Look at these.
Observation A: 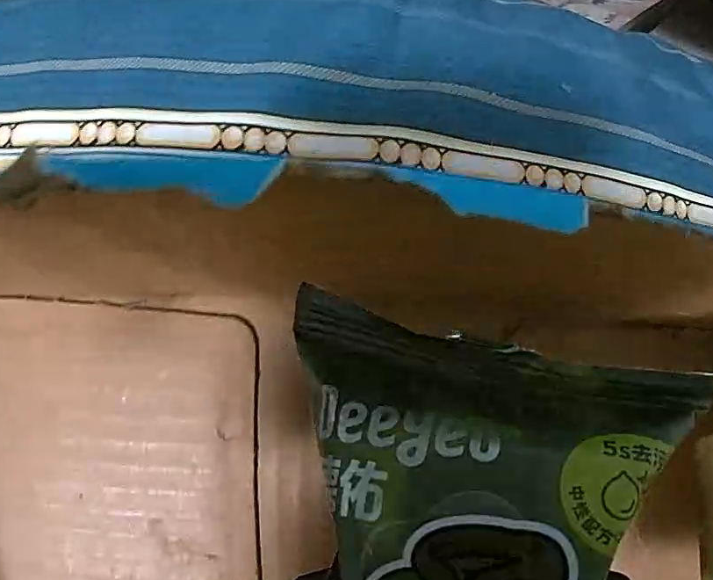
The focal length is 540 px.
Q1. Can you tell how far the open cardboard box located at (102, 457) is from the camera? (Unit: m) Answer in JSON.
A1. {"value_m": 0.158}

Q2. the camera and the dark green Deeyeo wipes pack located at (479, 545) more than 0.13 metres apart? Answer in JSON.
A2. {"value": false}

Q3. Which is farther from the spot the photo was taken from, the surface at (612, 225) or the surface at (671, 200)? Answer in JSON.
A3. {"value": "surface at (671, 200)"}

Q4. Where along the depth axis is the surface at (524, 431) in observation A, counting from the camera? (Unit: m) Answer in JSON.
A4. {"value_m": 0.080}

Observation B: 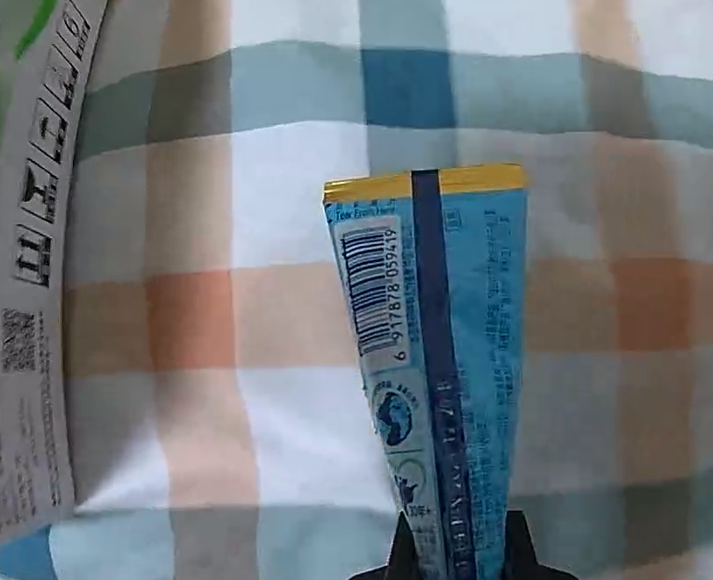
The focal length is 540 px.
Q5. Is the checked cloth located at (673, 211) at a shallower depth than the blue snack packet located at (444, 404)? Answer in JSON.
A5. {"value": false}

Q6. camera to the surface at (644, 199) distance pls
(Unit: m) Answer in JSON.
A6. {"value_m": 0.170}

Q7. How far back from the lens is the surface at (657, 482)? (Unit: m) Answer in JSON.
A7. {"value_m": 0.158}

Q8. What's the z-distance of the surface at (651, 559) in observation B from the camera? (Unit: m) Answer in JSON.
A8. {"value_m": 0.155}

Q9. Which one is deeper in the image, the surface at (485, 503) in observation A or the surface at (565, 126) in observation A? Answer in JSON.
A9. {"value": "surface at (565, 126) in observation A"}

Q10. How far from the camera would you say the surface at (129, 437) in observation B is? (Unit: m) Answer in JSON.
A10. {"value_m": 0.169}

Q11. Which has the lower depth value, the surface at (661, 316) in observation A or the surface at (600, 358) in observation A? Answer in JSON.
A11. {"value": "surface at (661, 316) in observation A"}

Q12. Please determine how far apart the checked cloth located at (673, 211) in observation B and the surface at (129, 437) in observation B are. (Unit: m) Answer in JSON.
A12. {"value_m": 0.206}

